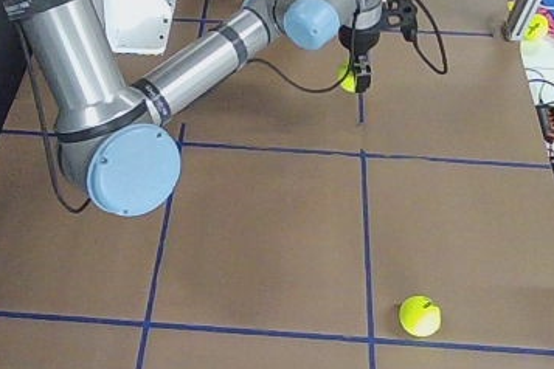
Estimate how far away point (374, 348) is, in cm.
100.1
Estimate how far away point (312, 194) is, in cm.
118.4
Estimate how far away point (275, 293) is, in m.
1.06
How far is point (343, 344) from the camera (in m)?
1.00
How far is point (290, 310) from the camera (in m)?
1.04
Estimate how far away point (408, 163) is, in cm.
122.9
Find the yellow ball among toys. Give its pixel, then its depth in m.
(539, 27), 1.545 m
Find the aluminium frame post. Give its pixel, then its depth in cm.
(522, 13), 136.3 cm
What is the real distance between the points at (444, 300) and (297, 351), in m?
0.29
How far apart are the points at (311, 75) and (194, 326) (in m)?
0.66
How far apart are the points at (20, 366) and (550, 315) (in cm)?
93.8
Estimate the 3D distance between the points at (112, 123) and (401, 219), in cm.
68.5
